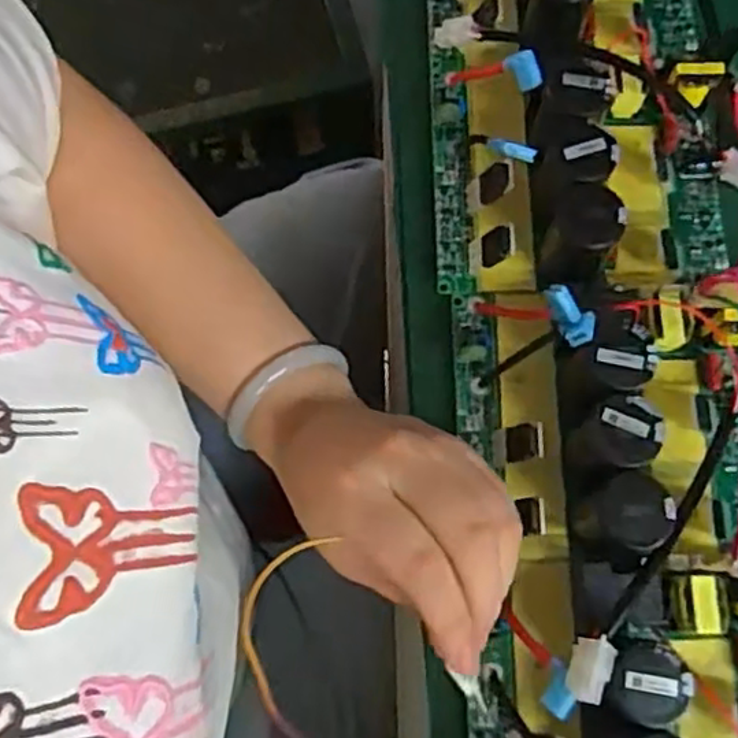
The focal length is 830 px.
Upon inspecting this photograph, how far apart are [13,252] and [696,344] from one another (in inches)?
11.10

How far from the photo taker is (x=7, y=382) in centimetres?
24.7

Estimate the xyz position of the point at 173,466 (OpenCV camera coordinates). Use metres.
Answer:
(-0.067, 0.033, 0.295)

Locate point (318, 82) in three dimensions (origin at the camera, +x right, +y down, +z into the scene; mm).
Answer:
(-42, -251, 718)

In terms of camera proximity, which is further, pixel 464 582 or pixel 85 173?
pixel 85 173

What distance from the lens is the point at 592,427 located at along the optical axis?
324 mm

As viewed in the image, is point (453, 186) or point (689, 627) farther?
point (453, 186)

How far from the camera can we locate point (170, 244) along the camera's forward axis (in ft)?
1.235

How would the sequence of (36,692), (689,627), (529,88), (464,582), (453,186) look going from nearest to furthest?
(36,692)
(464,582)
(689,627)
(529,88)
(453,186)

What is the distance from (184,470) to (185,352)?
0.090 meters

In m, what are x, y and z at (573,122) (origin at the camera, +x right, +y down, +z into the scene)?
(0.089, -0.108, 0.352)

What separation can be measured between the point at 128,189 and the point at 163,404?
0.411ft

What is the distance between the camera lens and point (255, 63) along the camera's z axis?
0.732m

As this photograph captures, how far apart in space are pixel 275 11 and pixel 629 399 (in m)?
0.576

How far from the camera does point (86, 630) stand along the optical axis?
26.0 centimetres

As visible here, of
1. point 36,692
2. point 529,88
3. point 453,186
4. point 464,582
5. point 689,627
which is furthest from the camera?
point 453,186

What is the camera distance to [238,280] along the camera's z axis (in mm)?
383

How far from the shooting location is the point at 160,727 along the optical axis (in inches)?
10.66

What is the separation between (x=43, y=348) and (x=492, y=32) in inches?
10.25

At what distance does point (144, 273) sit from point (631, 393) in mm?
214

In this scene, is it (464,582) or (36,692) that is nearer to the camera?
(36,692)

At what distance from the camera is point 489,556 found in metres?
0.296

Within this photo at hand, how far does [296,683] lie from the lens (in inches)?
20.11
